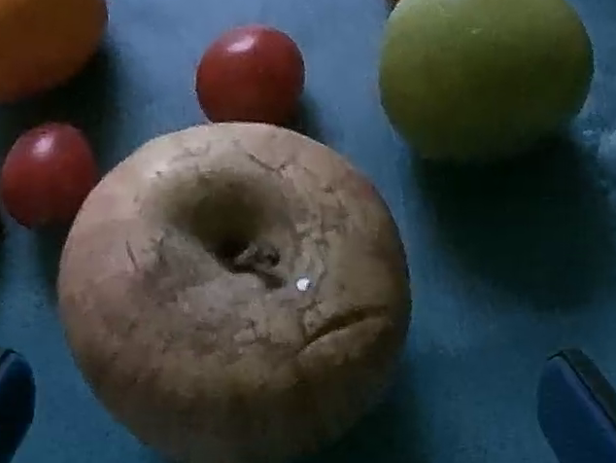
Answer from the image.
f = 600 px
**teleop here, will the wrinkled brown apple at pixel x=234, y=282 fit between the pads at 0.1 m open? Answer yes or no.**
yes

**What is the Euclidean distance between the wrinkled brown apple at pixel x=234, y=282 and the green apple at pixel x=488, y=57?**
about 0.074 m

